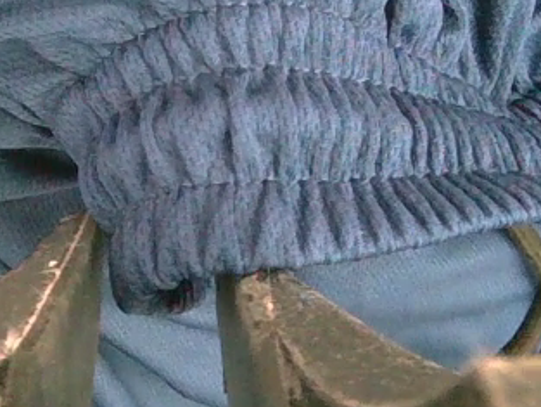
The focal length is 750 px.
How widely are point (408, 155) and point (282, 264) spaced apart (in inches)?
1.49

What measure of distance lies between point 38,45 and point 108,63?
0.042 feet

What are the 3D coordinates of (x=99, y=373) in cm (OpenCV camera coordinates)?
(-4.8, 4.7, 20.9)

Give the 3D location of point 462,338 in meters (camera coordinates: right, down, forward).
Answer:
(0.060, 0.042, 0.253)

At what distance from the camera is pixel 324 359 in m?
0.08

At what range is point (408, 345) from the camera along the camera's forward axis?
24.1cm

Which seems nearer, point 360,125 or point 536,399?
point 536,399

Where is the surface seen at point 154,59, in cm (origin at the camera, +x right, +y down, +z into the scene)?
(-2.1, -2.5, 12.9)

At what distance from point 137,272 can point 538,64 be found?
109mm

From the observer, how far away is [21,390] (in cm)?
6.8

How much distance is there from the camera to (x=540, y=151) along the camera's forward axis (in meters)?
0.17

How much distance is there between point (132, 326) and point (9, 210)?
5.8cm

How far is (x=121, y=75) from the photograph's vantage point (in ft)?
0.43

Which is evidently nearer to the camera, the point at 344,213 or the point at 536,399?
the point at 536,399

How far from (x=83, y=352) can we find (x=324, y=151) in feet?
0.17

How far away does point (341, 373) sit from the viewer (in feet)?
0.25

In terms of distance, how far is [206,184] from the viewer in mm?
128

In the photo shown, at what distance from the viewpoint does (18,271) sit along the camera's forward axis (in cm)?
10.7

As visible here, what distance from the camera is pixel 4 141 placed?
0.14 meters

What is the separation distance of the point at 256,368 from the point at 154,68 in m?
0.06
